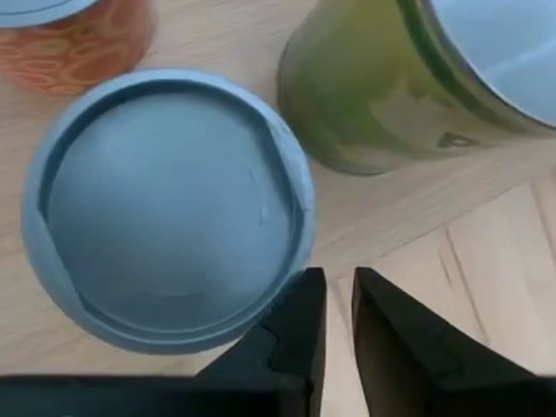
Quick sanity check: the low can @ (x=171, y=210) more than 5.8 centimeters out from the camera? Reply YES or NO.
YES.
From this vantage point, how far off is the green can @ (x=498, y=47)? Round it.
The green can @ (x=498, y=47) sits about 7 centimeters away.
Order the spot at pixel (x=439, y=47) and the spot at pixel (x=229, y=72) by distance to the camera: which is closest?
Closer: the spot at pixel (x=439, y=47)
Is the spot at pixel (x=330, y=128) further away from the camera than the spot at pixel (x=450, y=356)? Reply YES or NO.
YES.
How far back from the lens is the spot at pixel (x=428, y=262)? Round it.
Maybe 22 centimeters.
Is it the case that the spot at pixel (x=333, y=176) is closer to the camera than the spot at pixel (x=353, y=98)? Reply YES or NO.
NO.
